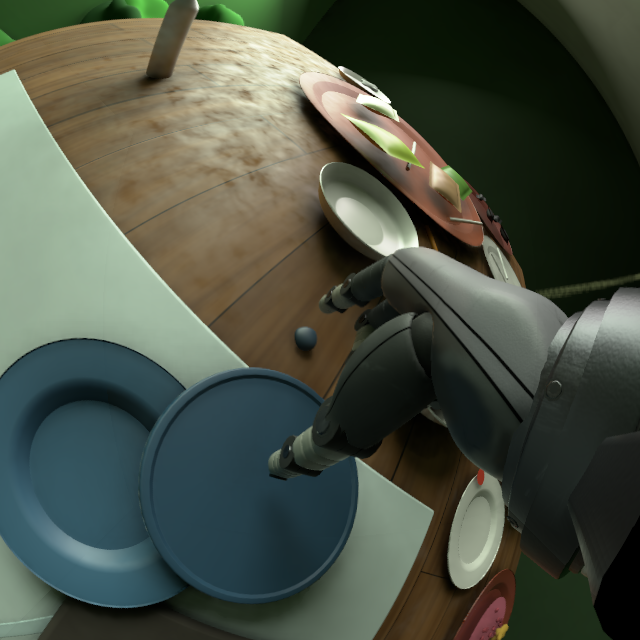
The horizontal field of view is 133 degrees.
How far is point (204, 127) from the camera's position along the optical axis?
279 millimetres

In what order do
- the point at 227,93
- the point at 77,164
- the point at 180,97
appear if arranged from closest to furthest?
the point at 77,164, the point at 180,97, the point at 227,93

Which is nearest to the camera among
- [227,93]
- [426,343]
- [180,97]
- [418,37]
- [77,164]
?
[426,343]

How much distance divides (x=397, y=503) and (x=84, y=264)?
0.329m

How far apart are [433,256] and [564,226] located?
3.291 metres

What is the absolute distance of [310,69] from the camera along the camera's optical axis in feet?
2.137

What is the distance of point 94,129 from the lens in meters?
0.186

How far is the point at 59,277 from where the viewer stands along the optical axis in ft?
0.430

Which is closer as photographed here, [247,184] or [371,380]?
[371,380]

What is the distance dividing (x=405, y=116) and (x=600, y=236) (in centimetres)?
246.3

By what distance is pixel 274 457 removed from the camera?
0.126 meters

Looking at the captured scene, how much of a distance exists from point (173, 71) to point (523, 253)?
3320 millimetres

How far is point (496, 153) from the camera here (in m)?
1.971

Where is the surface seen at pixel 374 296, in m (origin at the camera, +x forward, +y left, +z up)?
(0.149, -0.030, 0.013)

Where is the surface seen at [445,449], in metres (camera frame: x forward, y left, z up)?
(0.293, -0.156, -0.161)

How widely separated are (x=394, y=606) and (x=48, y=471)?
0.326m

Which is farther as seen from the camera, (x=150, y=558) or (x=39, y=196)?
(x=39, y=196)

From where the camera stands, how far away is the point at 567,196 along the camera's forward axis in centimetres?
178.4

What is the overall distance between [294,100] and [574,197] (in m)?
3.014

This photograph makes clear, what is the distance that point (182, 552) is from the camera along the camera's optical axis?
3.63 inches

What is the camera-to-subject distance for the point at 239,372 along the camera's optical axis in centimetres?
16.2

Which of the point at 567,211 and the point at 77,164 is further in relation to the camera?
the point at 567,211

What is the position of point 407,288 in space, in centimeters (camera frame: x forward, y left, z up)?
(9.3, -3.1, 1.1)
